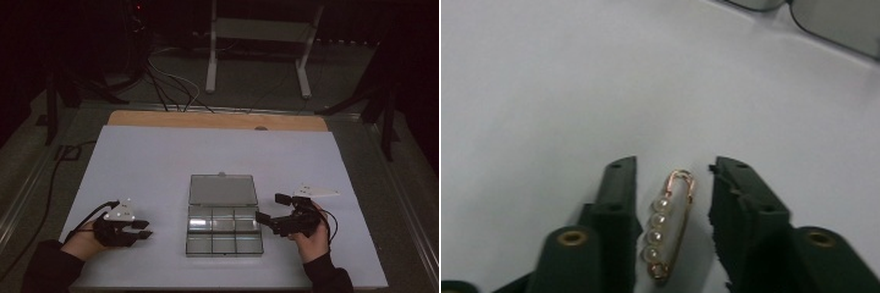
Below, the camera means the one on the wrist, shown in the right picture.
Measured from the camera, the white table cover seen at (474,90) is 133 mm away.
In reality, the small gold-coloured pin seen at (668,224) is 13 mm wide.
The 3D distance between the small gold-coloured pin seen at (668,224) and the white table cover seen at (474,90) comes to 93 mm.
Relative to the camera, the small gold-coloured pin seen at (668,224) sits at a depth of 115 mm.
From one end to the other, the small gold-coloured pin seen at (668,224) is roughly 39 mm.
